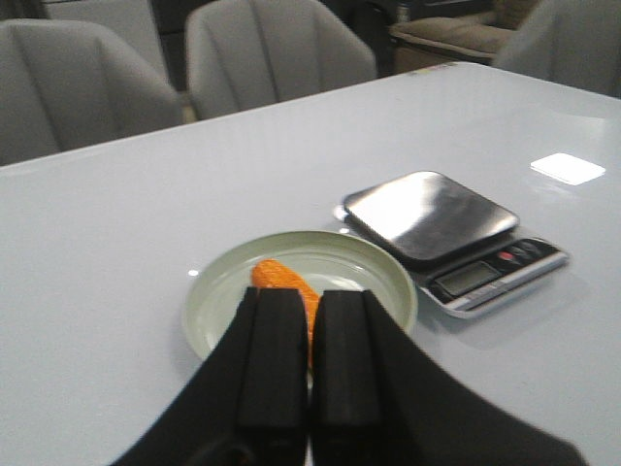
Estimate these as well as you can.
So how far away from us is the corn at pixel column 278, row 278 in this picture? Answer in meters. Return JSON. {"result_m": 0.400}
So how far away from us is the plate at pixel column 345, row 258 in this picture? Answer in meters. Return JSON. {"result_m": 0.471}
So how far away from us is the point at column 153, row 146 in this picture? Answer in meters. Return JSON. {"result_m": 0.795}
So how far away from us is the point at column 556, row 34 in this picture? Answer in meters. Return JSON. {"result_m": 1.053}
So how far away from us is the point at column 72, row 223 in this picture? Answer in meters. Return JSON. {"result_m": 0.593}
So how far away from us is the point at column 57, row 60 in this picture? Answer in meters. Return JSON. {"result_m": 1.001}
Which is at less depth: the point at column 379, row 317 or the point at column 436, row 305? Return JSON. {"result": "point at column 379, row 317"}
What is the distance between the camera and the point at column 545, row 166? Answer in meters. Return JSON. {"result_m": 0.644}
